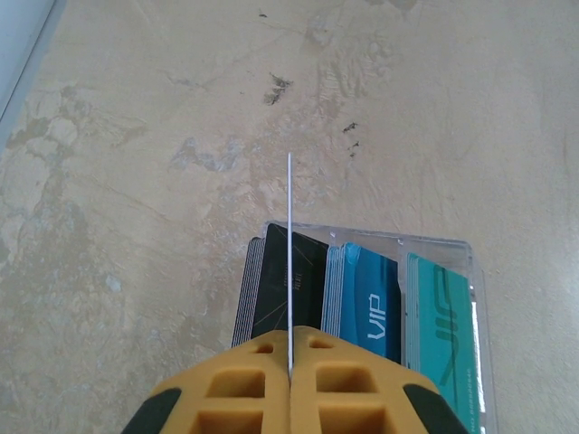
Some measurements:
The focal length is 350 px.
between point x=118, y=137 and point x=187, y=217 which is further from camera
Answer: My answer is point x=118, y=137.
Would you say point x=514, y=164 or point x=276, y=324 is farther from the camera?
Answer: Point x=514, y=164 is further away.
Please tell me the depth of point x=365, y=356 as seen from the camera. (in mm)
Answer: It's roughly 74 millimeters from the lens.
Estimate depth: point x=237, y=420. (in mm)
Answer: Maybe 59 millimeters.
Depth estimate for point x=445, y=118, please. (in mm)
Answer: Depth: 254 millimeters.
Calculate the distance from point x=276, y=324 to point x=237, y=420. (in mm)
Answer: Just about 95 millimeters.
